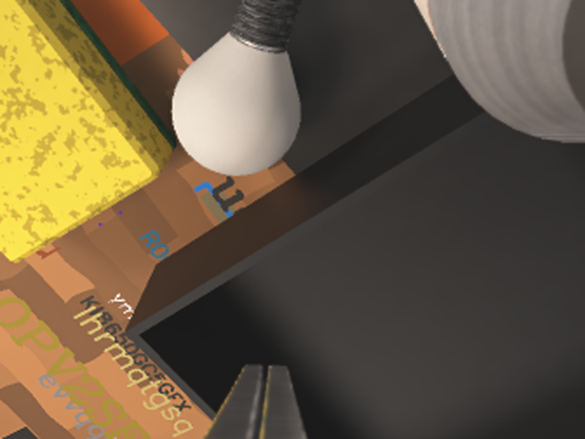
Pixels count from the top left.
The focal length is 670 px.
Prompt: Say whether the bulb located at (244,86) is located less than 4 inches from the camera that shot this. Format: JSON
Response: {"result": false}

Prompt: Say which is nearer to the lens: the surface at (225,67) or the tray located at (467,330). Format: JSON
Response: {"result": "surface at (225,67)"}

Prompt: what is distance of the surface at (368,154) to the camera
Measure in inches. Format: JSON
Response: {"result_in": 7.9}

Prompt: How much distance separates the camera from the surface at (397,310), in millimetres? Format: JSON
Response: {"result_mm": 248}

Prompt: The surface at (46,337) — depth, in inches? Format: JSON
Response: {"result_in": 10.6}

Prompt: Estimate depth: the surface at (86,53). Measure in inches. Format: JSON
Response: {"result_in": 7.9}

